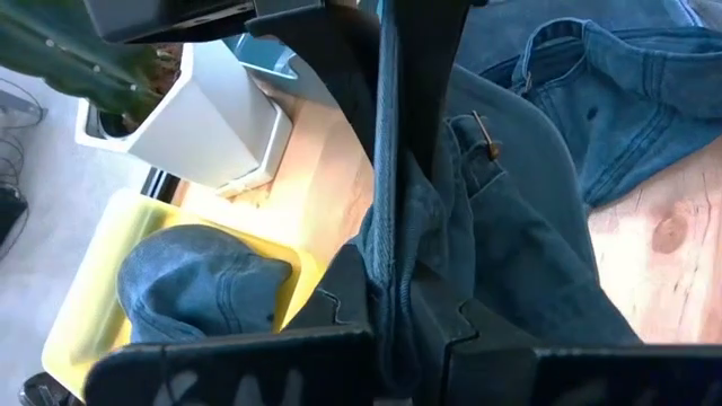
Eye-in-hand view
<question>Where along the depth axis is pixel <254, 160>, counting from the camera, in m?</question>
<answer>0.359</answer>
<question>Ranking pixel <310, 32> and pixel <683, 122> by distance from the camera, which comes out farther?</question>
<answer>pixel <683, 122></answer>
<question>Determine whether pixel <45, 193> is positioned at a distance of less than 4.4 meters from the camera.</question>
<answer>Yes</answer>
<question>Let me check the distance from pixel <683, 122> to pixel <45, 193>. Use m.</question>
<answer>2.875</answer>
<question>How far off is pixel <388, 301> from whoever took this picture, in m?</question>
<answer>0.084</answer>
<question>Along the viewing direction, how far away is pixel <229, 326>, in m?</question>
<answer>0.304</answer>
